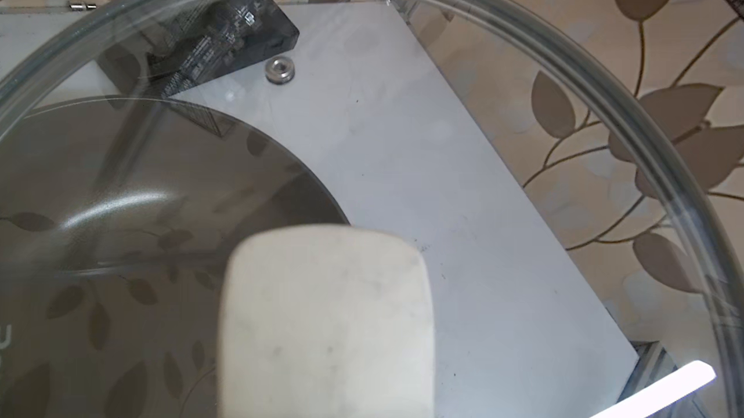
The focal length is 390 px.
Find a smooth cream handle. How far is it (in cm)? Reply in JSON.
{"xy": [325, 376], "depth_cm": 7.1}
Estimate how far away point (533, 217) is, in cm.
63.9
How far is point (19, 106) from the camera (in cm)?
14.3
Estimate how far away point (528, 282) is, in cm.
56.4
